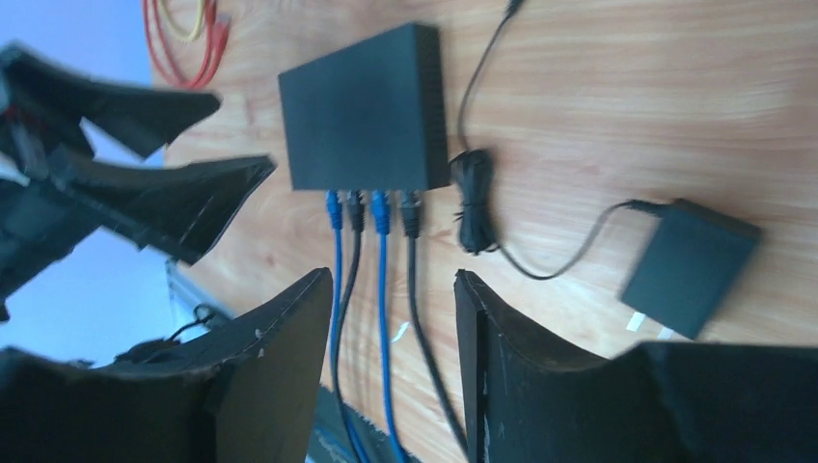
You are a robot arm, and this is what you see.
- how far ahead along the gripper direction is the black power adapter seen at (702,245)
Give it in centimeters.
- Still 1.6 cm.
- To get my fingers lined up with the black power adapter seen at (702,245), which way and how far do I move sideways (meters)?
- I'd say 0.122 m right.
